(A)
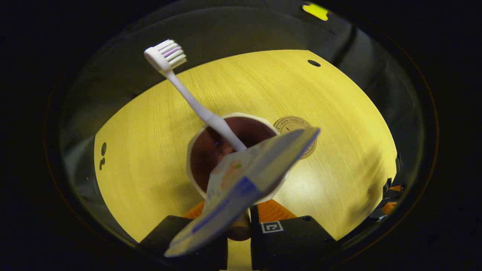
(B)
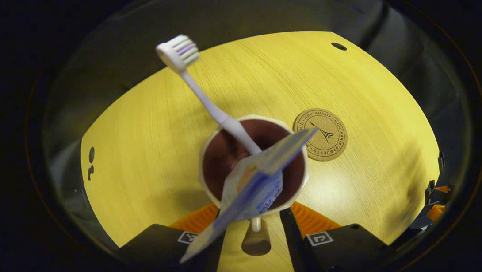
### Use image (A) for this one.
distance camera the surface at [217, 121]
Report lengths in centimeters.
9.1 cm

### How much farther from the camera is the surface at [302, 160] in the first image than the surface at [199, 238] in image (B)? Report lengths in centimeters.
13.0 cm

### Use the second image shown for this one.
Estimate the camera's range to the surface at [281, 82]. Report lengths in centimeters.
23.3 cm

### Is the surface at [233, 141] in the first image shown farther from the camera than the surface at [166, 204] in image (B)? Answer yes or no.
No

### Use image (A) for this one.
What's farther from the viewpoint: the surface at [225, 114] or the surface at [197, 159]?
The surface at [225, 114]

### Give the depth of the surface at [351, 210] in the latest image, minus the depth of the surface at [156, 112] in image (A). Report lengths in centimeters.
-10.0 cm

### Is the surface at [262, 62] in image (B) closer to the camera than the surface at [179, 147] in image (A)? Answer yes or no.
No

